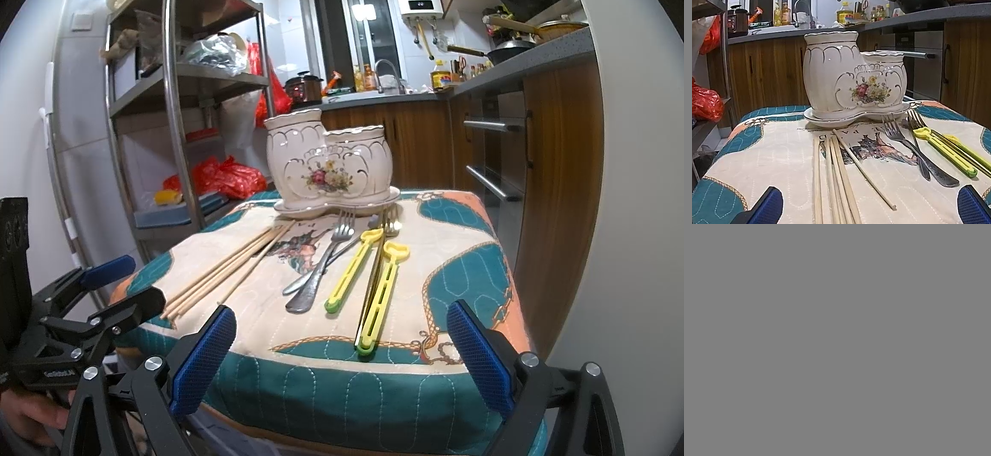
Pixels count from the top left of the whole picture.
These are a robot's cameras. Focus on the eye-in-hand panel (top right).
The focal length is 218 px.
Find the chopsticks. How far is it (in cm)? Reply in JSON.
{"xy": [839, 190], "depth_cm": 19.7}
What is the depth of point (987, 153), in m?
0.260
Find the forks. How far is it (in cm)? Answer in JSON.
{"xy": [932, 168], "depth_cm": 23.1}
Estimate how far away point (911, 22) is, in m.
0.883
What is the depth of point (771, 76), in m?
1.508
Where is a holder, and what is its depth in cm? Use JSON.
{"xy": [853, 74], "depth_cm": 31.0}
